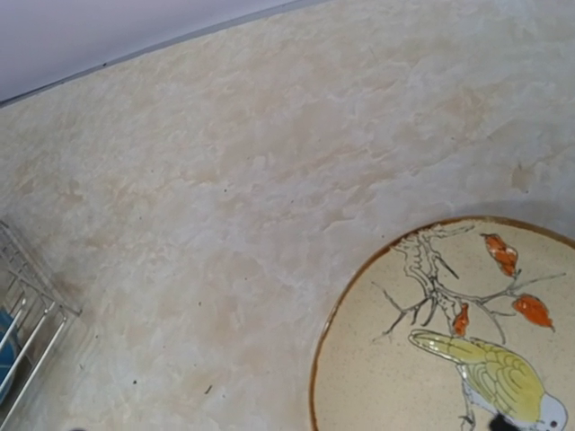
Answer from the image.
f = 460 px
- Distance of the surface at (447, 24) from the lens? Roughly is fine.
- 0.38 m
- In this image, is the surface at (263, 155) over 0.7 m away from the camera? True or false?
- False
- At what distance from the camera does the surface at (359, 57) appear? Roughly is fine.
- 0.41 m
